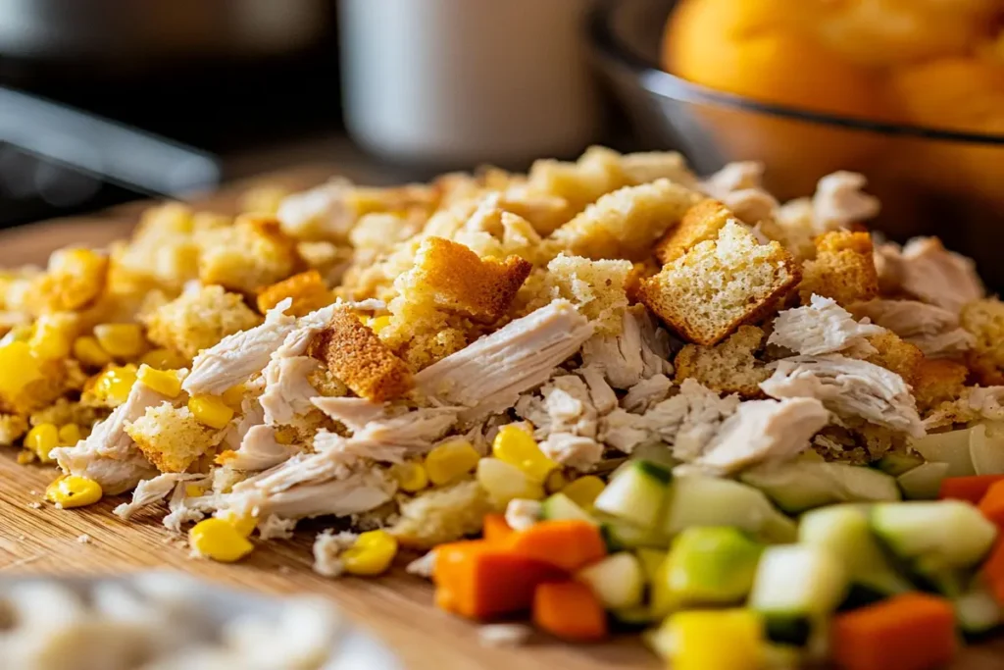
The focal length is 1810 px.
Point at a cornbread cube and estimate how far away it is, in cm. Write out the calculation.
Pixel: (721, 286)
Opposite edges: (653, 310), (793, 260)
Size in the image = √((793 - 653)² + (310 - 260)²) = 149 px
Real size ≈ 2.5 cm
Distance = focal length · real size / size in the image = 1810 · 2.5 / 149 = 30.4 cm
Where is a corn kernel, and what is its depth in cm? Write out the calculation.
Pixel: (506, 483)
Opposite edges: (477, 469), (543, 497)
Size in the image = √((543 - 477)² + (497 - 469)²) = 72 px
Real size ≈ 1.1 cm
Distance = focal length · real size / size in the image = 1810 · 1.1 / 72 = 27.7 cm
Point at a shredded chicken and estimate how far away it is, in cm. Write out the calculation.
Pixel: (507, 362)
Opposite edges: (430, 395), (585, 320)
Size in the image = √((585 - 430)² + (395 - 320)²) = 172 px
Real size ≈ 2.8 cm
Distance = focal length · real size / size in the image = 1810 · 2.8 / 172 = 29.5 cm
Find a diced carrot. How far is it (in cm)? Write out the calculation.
Pixel: (487, 579)
Opposite edges: (432, 578), (566, 579)
Size in the image = √((566 - 432)² + (579 - 578)²) = 134 px
Real size ≈ 2.0 cm
Distance = focal length · real size / size in the image = 1810 · 2.0 / 134 = 27.0 cm
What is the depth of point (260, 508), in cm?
29.2
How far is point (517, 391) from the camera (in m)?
0.296
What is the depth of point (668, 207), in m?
0.325
